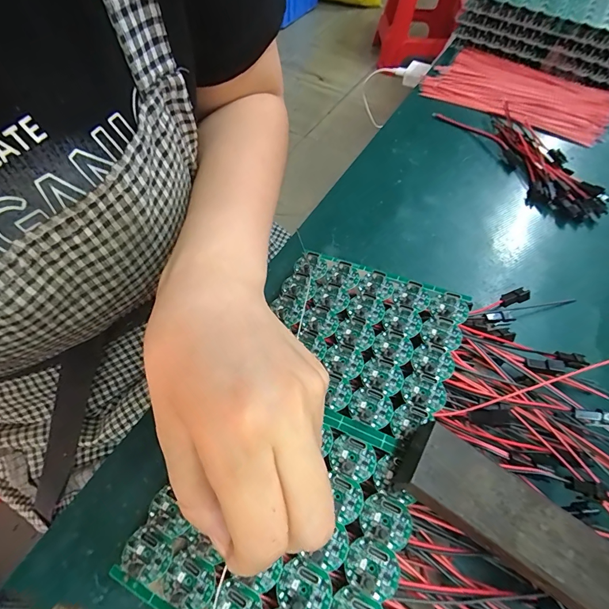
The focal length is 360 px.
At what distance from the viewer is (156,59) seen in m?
0.168

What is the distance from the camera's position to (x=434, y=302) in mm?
222

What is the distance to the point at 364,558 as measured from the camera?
0.152m

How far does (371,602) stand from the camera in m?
0.144

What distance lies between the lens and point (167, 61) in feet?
0.567

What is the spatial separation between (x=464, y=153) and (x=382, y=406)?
0.289 m

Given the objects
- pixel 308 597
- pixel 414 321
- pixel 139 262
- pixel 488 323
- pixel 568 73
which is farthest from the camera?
pixel 568 73

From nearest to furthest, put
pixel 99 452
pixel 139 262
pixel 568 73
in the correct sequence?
1. pixel 139 262
2. pixel 99 452
3. pixel 568 73

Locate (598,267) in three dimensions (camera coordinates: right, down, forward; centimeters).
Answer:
(22.9, -2.9, 29.5)

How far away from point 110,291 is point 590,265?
34.4cm

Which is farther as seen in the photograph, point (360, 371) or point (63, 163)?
point (360, 371)

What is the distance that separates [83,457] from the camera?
11.89 inches

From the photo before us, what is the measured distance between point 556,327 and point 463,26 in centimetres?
40.2

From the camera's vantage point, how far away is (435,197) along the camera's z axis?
0.319 meters

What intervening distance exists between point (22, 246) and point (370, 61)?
2.207m

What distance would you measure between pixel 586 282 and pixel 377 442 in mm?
222

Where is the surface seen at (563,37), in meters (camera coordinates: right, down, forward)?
(0.282, -0.291, 0.414)

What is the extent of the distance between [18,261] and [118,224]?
0.044 m

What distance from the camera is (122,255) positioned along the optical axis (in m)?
0.181

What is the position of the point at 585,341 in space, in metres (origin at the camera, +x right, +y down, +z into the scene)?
(0.184, 0.024, 0.248)

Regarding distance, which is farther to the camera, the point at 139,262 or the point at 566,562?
the point at 139,262

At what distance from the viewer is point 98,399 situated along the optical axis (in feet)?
0.974

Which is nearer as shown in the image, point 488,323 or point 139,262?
point 139,262
